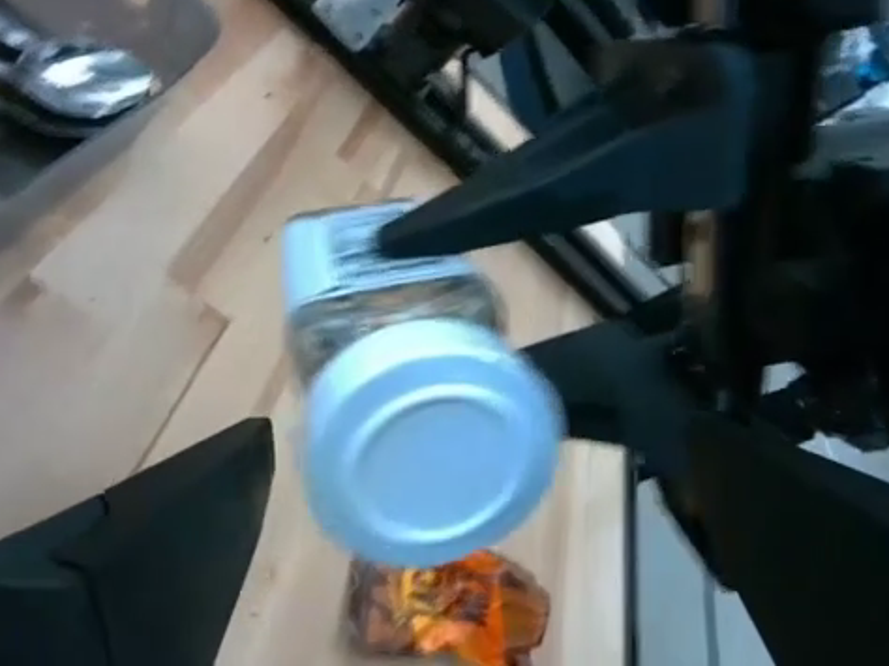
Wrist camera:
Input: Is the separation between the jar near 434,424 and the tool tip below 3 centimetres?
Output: yep
